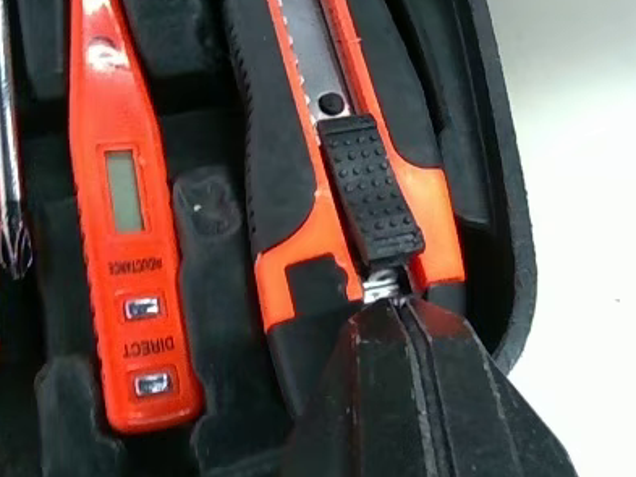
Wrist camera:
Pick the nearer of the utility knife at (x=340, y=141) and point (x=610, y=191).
the utility knife at (x=340, y=141)

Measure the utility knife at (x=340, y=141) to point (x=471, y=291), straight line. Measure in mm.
about 37 mm

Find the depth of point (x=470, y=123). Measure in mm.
about 128 mm

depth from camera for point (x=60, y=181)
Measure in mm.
about 131 mm

